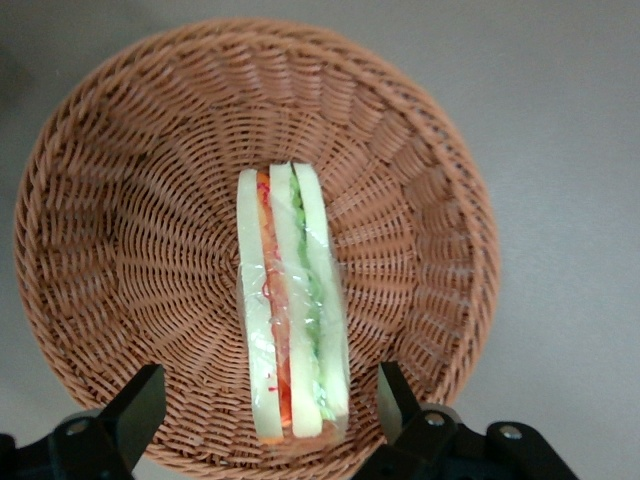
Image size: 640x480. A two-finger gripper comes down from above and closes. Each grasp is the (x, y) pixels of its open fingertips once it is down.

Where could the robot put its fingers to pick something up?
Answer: [[215, 304], [378, 320]]

